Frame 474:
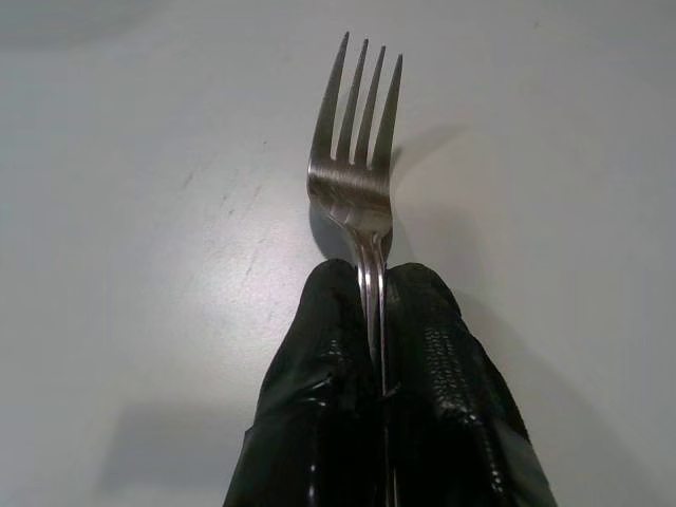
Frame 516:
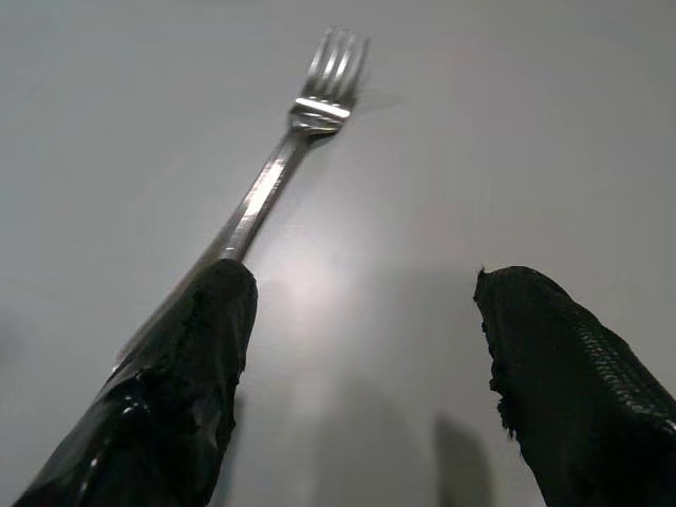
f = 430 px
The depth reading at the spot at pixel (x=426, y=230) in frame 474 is twelve centimetres.
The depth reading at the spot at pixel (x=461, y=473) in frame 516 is eleven centimetres.
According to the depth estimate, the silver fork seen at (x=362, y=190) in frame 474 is eleven centimetres from the camera.
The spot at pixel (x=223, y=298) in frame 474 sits eleven centimetres from the camera.
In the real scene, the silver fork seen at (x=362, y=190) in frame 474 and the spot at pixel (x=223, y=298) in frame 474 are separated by five centimetres, point to point.
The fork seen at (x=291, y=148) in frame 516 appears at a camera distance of seventeen centimetres.
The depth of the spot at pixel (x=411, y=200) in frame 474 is thirteen centimetres.
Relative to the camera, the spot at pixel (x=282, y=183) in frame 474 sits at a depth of thirteen centimetres.
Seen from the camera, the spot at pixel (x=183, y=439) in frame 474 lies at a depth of ten centimetres.
